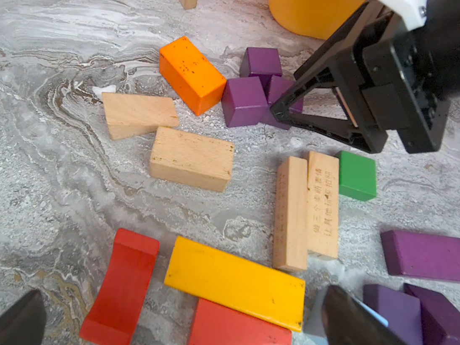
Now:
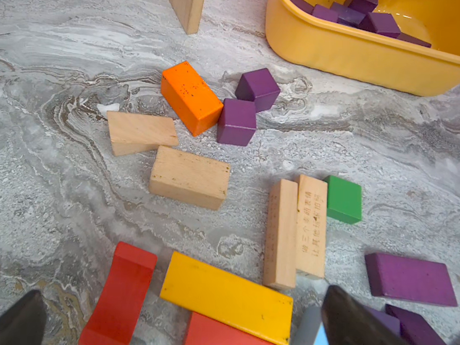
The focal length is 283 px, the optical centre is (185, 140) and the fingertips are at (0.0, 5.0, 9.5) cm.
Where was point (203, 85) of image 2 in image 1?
[204, 61]
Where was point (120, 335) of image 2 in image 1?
[124, 325]
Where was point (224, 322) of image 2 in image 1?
[232, 308]
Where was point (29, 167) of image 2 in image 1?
[24, 155]
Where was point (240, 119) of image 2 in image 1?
[244, 97]
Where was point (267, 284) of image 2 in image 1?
[277, 266]
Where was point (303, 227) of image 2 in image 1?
[314, 206]
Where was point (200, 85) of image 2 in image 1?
[200, 61]
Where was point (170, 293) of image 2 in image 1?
[175, 280]
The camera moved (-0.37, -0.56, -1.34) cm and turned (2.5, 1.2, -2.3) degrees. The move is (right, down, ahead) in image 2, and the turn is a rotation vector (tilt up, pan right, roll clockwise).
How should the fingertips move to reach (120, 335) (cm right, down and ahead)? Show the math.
Same point in image 1: (124, 325)
Lens distortion: small
Corrected for the turn = (124, 325) rotated by (-2.5, -1.2, 2.3) degrees = (108, 341)
Disparity in x = 108 - 120 = -12 px
Pixels from centre = 108 - 185 = -77 px
Depth = (focal length × move right - pixels from centre × move ahead) / disparity = (283 × (-0.37) - (-77) × (-1.34)) / (-12) = (-104.71 - 103.18) / (-12) = -207.89 / (-12) = 17.3 cm
Right of the camera ≈ -3.9 cm
Down from the camera ≈ 11.2 cm
Offset = (right, down, depth) - fingertips = (-3.9, 11.2, 17.3) - (0.0, 5.0, 9.5) = (-3.9, 6.2, 7.8) cm
Is that point where the fingertips would close? no
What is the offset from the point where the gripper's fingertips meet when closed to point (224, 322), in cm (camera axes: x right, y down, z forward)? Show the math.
Same point in image 1: (232, 308)
Lens distortion: small
Corrected for the turn = (232, 308) rotated by (-2.5, -1.2, 2.3) degrees = (220, 326)
Disparity in x = 220 - 224 = -4 px, too small to triangulate
Depth by eye ≈ 18.8 cm
Right of the camera ≈ 2.6 cm
Down from the camera ≈ 11.4 cm
Offset = (right, down, depth) - fingertips = (2.6, 11.4, 18.8) - (0.0, 5.0, 9.5) = (2.6, 6.4, 9.3) cm
Is that point where the fingertips would close? no
